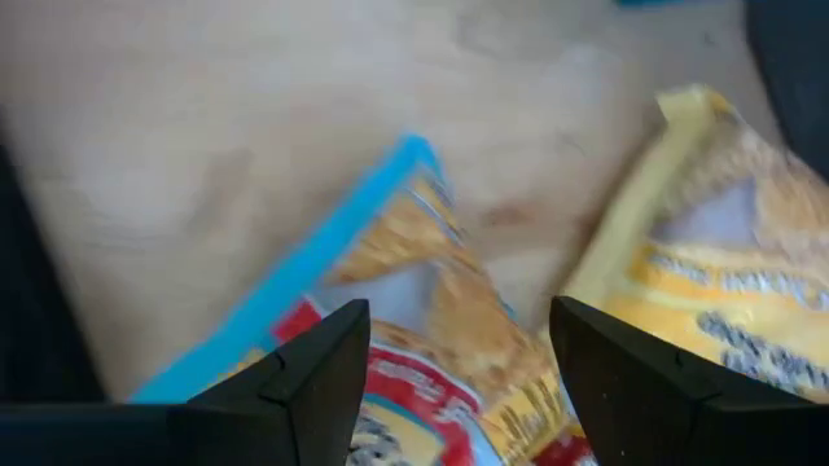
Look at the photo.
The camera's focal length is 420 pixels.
Prompt: Toward the red-and-yellow snack packet at 428,338: must the yellow packet at 706,264 shift left or right in the frame?
Response: Left.

Prompt: After a forward step of 10 cm, would the gripper's fingertips sit beyond the yellow packet at 706,264? (yes/no)
Response: Yes.

Prompt: Should the yellow packet at 706,264 go down or up in the frame in order to reach the red-and-yellow snack packet at 428,338?
Response: Down.

